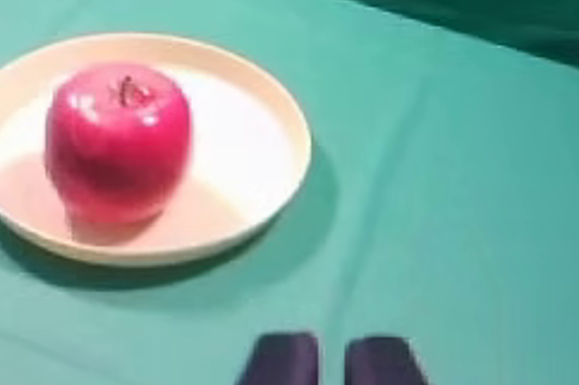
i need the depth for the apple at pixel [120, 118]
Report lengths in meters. That's 0.576 m.
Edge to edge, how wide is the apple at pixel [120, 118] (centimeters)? Maybe 5.8 cm.
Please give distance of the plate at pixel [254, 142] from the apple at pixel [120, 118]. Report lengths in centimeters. roughly 10.0 cm
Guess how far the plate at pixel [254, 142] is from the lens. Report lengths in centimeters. Roughly 66.2 cm.
